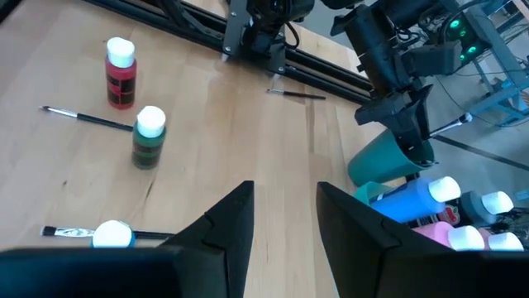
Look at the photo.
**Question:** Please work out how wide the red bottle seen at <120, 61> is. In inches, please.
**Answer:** 1.2 inches

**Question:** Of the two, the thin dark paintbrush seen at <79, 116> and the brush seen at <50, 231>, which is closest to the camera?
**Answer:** the brush

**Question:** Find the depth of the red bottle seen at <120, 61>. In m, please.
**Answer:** 0.300 meters

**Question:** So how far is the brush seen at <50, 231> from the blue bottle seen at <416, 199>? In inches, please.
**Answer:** 16.4 inches

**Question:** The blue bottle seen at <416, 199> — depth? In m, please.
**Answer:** 0.340 meters

